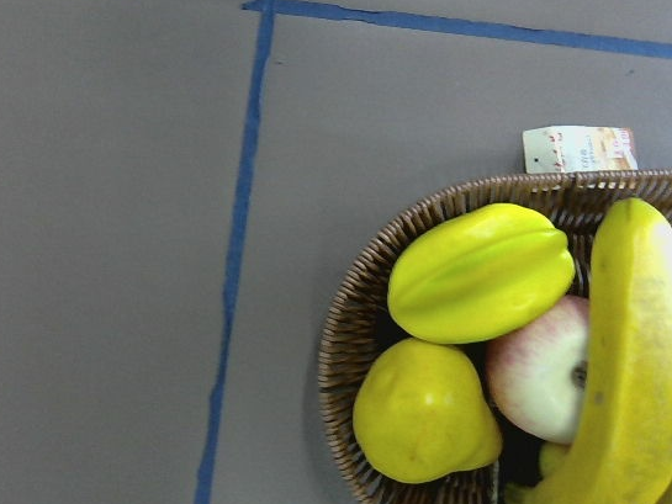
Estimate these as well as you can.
Q: If I'm looking through this camera, how far away is point <287, 157>?
A: 0.365 metres
B: 0.720 metres
A: A
Q: What's the straight distance from point <183, 78> over to point <490, 426>?
A: 0.882 metres
B: 0.276 metres
C: 0.493 metres
D: 1.579 metres
A: B
Q: What distance is point <188, 10> from the camera at?
A: 0.615 metres
B: 0.216 metres
C: 0.364 metres
A: C
Q: how far apart point <407, 457> and point <188, 10>
A: 0.300 metres
B: 0.606 metres
A: A
Q: Taking depth into account, what's the distance between point <287, 157> and point <650, 397>?
A: 0.520 metres
B: 0.237 metres
C: 1.143 metres
D: 2.509 metres
A: B
Q: Is point <444, 226> in front of point <183, 78>, as seen from the camera?
A: Yes
B: No
A: A
Q: Which object has the greater depth, point <407, 457> or point <650, 397>?
A: point <650, 397>
B: point <407, 457>
A: B
